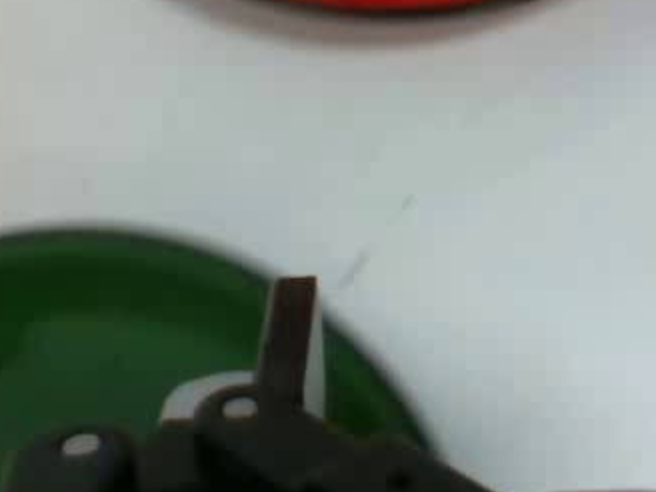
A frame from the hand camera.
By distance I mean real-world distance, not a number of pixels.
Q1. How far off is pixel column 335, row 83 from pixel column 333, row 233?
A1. about 47 millimetres

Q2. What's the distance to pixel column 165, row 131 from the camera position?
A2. about 369 millimetres

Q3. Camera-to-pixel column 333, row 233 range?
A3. about 355 millimetres

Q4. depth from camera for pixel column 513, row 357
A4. about 341 millimetres

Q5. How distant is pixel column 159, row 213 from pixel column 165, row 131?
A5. about 26 millimetres

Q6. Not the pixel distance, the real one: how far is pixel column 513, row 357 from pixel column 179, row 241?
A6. about 99 millimetres

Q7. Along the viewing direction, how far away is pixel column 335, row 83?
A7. about 366 millimetres

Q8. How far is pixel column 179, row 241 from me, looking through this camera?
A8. about 335 millimetres

